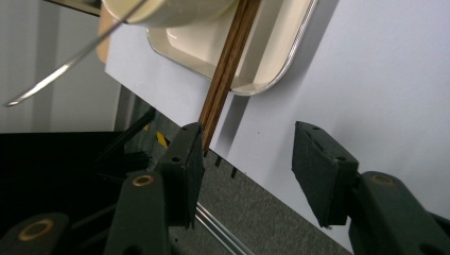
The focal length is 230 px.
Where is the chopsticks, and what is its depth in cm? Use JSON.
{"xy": [228, 68], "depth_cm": 14.5}
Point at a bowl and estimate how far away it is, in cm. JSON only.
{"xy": [163, 11], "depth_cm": 12.0}
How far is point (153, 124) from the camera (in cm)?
131.8
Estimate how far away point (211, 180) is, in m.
1.055
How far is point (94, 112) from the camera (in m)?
1.326
